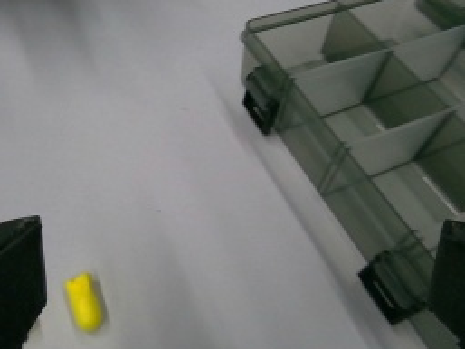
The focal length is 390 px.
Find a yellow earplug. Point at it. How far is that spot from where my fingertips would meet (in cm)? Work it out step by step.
Where the fingertips would meet: pixel (227, 221), depth ~ 11.2 cm
Yellow earplug: pixel (80, 293), depth ~ 17.2 cm
Ahead = object depth - fingertip depth = 17.2 - 11.2 = 6.0 cm
Right of the fingertips ~ -6.0 cm
Down from the fingertips ~ 3.5 cm
Straight-line distance = sqrt(ahead**2 + right**2 + down**2) = sqrt(6.0**2 + (-6.0)**2 + 3.5**2) = 9.2 cm
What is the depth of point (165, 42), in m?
0.277
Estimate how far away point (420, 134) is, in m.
0.197
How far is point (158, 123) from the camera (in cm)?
23.7
